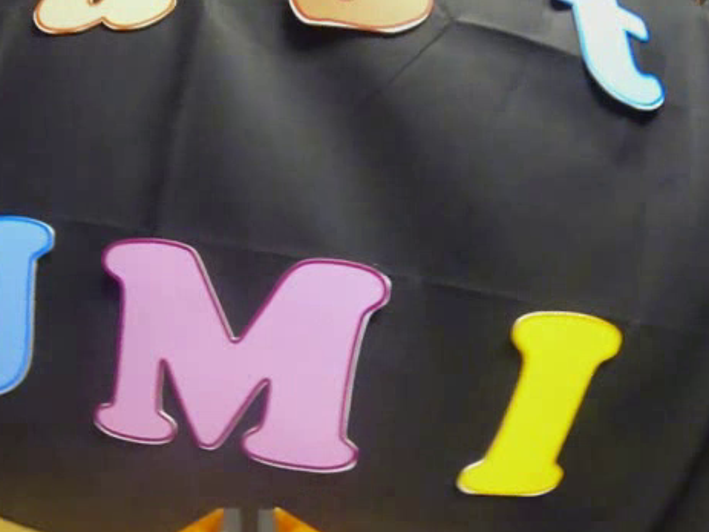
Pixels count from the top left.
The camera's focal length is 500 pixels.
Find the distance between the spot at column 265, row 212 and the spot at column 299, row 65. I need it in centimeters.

~22.8 centimeters

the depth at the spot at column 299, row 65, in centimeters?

Depth: 59.0 centimeters.

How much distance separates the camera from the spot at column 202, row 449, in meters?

Its depth is about 0.592 meters.

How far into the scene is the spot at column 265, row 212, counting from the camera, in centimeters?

About 57.6 centimeters from the camera.

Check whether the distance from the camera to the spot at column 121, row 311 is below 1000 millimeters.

Yes

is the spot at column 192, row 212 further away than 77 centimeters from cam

No

